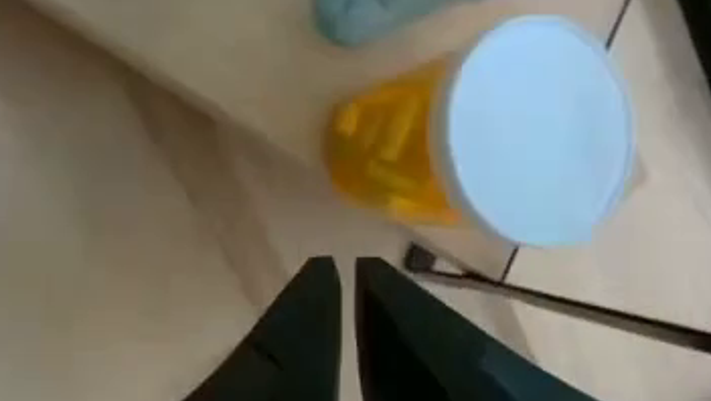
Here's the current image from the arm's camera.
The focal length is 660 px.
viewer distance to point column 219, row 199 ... 21 centimeters
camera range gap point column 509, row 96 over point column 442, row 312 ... 4 centimeters
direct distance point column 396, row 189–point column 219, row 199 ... 8 centimeters
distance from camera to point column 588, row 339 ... 28 centimeters
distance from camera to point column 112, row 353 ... 20 centimeters
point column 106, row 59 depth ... 20 centimeters
